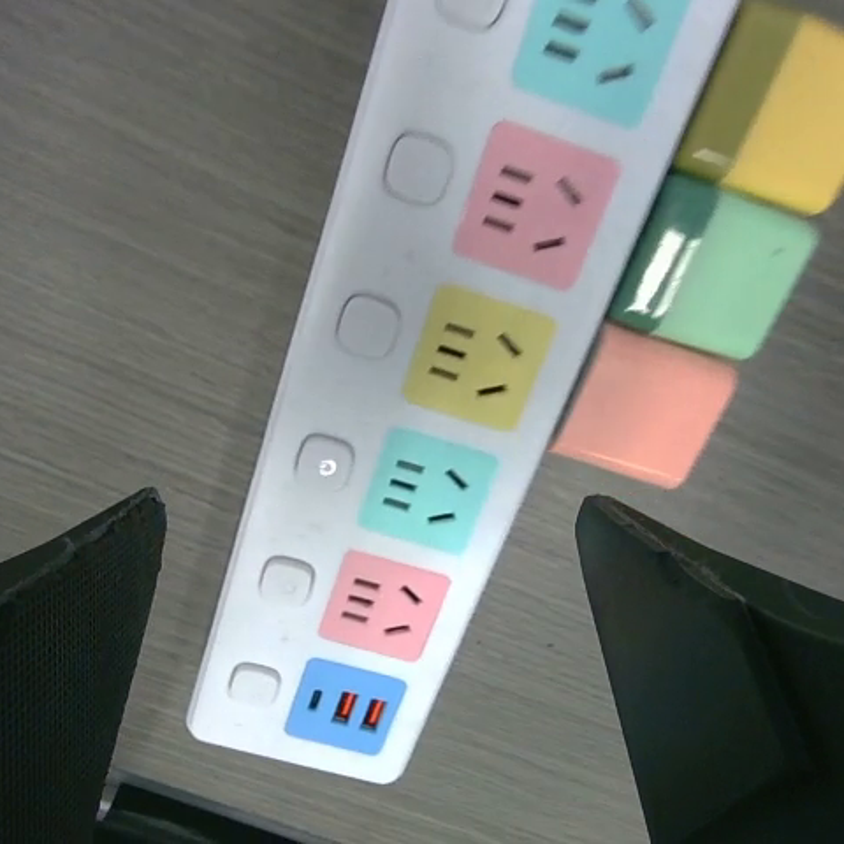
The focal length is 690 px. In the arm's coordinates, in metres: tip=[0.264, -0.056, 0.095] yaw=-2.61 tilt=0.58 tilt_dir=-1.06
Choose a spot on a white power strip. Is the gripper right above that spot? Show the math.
White power strip: at (517, 130)
Spot straight below the gripper: (375, 439)
Error right in the picture ≈ 0.035 m
Error up in the picture ≈ 0.080 m
Picture right, in the arm's axes = (cos(yaw), sin(yaw)) = (cos(-2.61), sin(-2.61)) = (-0.862, -0.507)
Picture up, in the arm's axes = (-sin(yaw), cos(yaw)) = (0.507, -0.862)
Move = error right * picture right + error up * picture up = 0.035 * (-0.862, -0.507) + 0.080 * (0.507, -0.862) = (0.010, -0.087) m
Goal = tip + move = (0.264, -0.056) + (0.010, -0.087) = (0.274, -0.143) m
Length of the move = sqrt(0.010^2 + (-0.087)^2) = 0.088 m
Lined up (within 0.02 m)? 0.088 >= 0.02, so no
